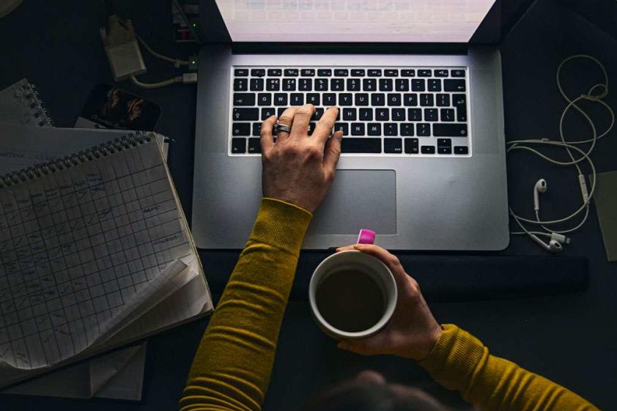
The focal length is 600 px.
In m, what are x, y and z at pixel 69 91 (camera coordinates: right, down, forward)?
(-0.33, -0.16, 0.86)

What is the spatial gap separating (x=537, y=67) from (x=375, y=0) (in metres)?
0.29

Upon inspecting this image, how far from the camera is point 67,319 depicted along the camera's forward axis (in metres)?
0.75

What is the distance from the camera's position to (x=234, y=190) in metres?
0.80

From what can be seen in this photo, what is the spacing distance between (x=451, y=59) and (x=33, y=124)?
575 mm

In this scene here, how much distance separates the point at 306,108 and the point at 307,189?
0.11 metres

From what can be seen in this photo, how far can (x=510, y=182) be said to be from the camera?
805mm

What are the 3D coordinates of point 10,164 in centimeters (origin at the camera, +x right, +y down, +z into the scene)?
(-38, -5, 80)

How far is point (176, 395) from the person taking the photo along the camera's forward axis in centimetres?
77

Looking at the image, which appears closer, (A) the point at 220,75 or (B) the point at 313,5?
(B) the point at 313,5

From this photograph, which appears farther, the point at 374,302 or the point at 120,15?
the point at 120,15

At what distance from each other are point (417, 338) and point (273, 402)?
199mm

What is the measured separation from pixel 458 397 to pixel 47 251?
0.54 meters

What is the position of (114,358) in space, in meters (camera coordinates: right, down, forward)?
(-0.24, 0.19, 0.76)

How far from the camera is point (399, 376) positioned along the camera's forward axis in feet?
2.49

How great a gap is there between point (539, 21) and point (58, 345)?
0.77 metres

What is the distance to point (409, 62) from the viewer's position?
2.66ft

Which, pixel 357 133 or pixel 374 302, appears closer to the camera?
pixel 374 302

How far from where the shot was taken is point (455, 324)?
29.9 inches

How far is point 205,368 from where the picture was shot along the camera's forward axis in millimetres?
724

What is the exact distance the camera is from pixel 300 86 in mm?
819
